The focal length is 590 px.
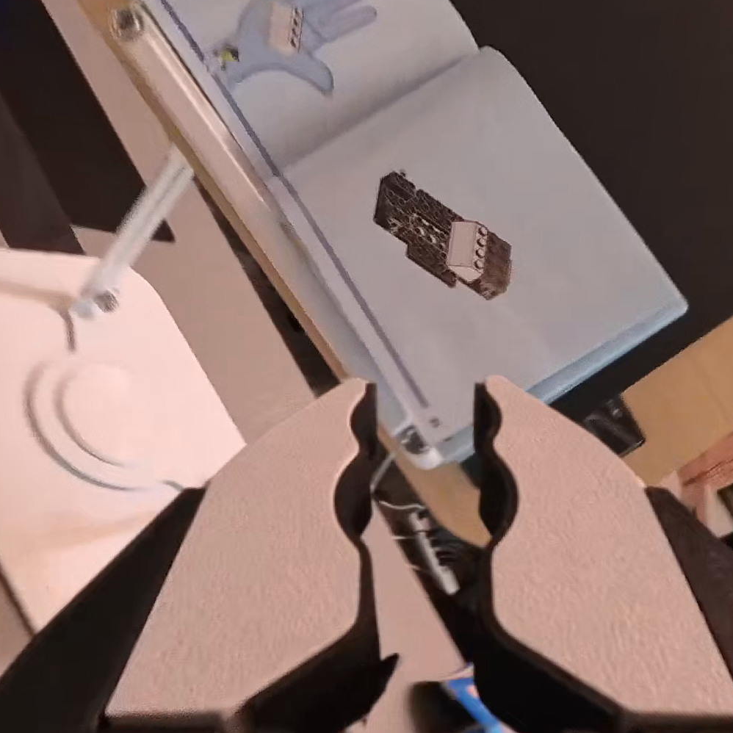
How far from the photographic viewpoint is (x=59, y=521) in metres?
0.289

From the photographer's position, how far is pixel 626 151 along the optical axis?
242mm

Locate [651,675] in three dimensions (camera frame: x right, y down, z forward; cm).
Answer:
(3.2, 3.5, 6.0)

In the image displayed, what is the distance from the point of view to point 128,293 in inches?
16.23

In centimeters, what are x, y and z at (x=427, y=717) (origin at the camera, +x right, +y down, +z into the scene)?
(4.4, 24.9, 39.1)

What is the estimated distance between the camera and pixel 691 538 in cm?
7.8

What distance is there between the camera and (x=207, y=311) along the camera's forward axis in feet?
1.552

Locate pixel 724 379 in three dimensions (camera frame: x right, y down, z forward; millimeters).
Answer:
(153, 6, 238)

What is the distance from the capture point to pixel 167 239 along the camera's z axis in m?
0.488

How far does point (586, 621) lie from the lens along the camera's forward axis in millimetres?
67

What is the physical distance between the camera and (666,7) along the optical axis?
24.4 cm

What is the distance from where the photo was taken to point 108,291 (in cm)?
36.5

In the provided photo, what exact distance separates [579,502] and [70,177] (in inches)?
17.79
